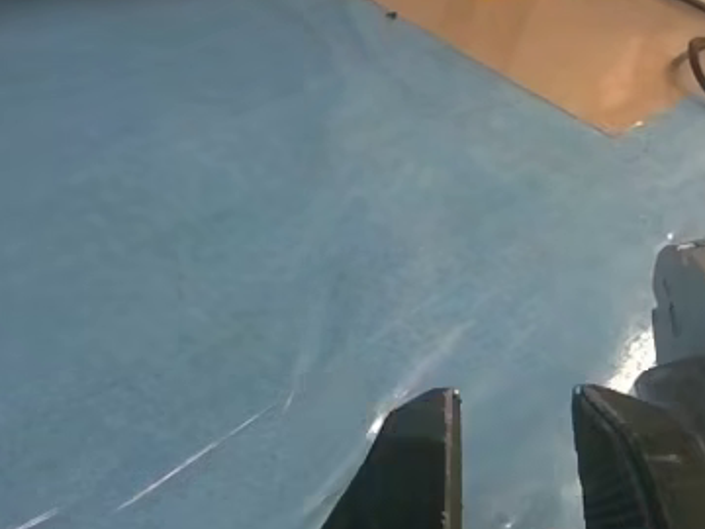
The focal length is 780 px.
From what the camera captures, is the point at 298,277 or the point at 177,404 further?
the point at 298,277

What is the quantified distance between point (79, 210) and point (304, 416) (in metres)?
0.099

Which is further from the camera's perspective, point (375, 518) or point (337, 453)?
point (337, 453)

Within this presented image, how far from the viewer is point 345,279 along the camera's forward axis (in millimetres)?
236

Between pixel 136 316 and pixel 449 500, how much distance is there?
0.150 m

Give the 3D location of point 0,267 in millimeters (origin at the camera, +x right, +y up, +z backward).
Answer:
(-90, -1, -209)

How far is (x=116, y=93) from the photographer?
0.299 metres

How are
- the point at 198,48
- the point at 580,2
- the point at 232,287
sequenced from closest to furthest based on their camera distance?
the point at 232,287, the point at 198,48, the point at 580,2

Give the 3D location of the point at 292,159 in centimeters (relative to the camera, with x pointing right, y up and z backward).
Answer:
(-2.1, 3.7, -28.7)

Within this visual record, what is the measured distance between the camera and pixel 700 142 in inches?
15.78

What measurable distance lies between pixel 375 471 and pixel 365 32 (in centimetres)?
36.0

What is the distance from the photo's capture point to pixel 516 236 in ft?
0.911

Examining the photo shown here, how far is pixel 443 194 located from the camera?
0.951 feet

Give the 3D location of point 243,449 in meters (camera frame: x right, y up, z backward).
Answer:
(-0.025, -0.042, -0.176)

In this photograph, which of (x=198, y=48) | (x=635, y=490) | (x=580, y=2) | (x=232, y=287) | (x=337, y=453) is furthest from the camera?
(x=580, y=2)

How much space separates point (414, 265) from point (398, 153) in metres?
0.074

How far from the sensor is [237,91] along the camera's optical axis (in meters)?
0.323

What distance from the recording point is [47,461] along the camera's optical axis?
16.4cm

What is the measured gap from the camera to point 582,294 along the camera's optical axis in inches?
10.08

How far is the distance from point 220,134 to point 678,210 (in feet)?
0.638

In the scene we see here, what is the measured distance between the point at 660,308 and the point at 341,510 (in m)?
0.088

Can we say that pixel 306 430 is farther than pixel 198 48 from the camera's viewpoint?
No

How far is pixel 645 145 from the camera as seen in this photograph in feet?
1.238
